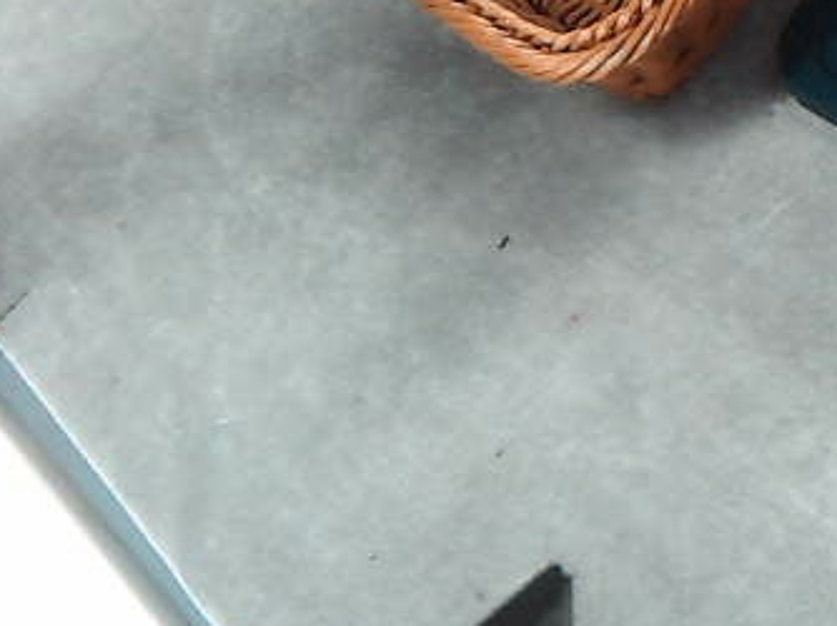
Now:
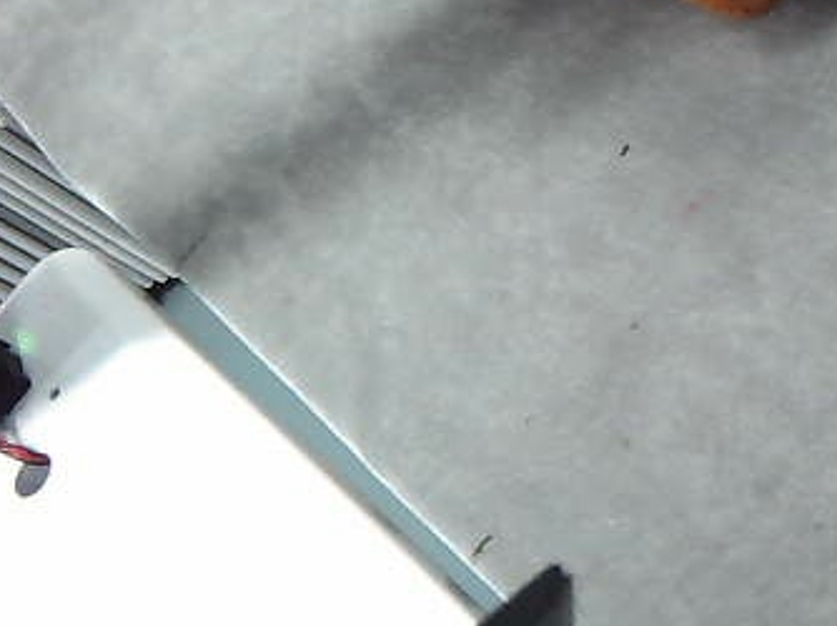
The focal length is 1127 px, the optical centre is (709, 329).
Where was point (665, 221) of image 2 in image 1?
[542, 332]
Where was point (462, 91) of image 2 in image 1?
[327, 151]
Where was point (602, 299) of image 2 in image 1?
[466, 418]
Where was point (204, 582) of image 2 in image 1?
out of view
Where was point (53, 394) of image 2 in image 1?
out of view
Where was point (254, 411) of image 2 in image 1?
[63, 513]
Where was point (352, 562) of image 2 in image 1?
out of view
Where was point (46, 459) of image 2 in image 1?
out of view
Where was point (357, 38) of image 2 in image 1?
[213, 75]
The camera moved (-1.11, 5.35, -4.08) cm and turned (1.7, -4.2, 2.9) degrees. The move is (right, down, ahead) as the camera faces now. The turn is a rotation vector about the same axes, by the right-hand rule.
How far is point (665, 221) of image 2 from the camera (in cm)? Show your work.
In image 1: (542, 332)
Lens distortion: small
Corrected for the turn = (542, 332) rotated by (-1.7, 4.2, -2.9) degrees = (627, 372)
Shift in y = 372 - 221 = 151 px
Pixels from centre = 372 - 329 = 43 px
Depth = (focal length × move down - pixels from centre × move ahead) / shift = (1127 × 5.35 - 43 × (-4.08)) / 151 = (6029.45 - (-175.44)) / 151 = 6204.89 / 151 = 41.1 cm
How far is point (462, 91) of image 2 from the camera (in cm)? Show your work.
In image 1: (327, 151)
Lens distortion: small
Corrected for the turn = (327, 151) rotated by (-1.7, 4.2, -2.9) degrees = (411, 206)
Shift in y = 206 - 91 = 115 px
Pixels from centre = 206 - 329 = -123 px
Depth = (focal length × move down - pixels from centre × move ahead) / shift = (1127 × 5.35 - (-123) × (-4.08)) / 115 = (6029.45 - 501.84) / 115 = 5527.61 / 115 = 48.1 cm
